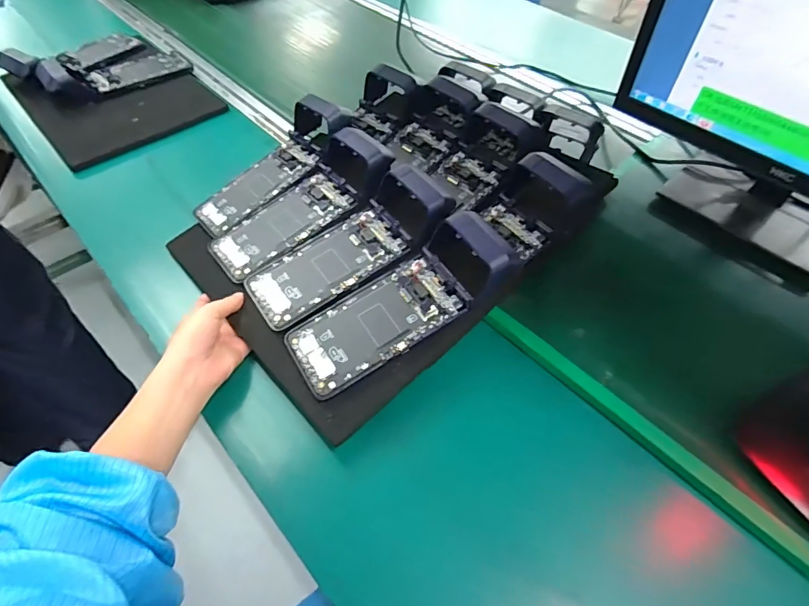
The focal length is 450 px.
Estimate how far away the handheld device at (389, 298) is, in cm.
42.4
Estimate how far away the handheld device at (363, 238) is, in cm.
46.3
